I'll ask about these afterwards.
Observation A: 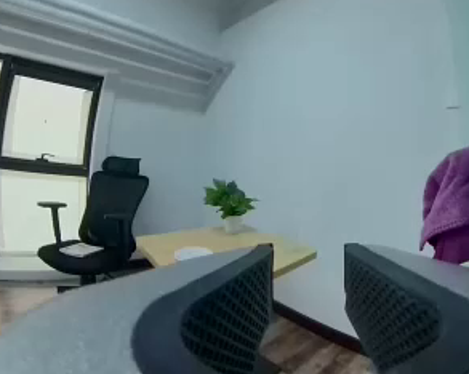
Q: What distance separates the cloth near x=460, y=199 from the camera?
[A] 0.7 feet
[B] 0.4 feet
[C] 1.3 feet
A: B
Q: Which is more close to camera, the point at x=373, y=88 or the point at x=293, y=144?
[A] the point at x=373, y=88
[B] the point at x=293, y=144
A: A
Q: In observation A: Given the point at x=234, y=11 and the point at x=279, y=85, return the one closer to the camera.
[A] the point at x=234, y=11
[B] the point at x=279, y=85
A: B
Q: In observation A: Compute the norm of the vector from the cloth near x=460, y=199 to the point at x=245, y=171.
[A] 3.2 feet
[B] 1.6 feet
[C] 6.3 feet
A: C
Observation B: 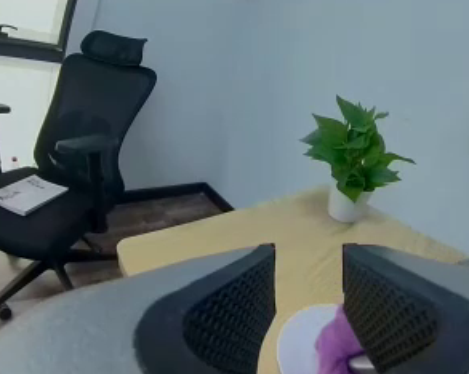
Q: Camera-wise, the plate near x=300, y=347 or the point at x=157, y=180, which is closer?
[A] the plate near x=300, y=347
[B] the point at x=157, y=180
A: A
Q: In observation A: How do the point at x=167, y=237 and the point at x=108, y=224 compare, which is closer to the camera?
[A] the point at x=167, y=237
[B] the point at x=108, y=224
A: A
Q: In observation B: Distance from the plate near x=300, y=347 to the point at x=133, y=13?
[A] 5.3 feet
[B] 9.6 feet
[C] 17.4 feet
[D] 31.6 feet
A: A
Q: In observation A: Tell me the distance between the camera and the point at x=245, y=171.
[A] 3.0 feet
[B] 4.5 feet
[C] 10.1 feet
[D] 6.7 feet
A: D
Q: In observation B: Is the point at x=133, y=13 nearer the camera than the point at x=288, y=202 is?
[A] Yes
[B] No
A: B
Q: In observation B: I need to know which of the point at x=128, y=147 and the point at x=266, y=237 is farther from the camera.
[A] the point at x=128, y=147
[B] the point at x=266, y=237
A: A
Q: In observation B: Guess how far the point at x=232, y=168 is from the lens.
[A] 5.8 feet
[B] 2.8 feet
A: A
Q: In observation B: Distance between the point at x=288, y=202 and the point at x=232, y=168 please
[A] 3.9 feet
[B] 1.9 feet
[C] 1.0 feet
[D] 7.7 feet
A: A
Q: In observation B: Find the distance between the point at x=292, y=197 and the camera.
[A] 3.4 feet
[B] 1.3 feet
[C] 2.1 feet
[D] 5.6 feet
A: C
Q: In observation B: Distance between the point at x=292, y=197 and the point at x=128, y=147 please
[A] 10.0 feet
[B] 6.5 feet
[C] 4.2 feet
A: C
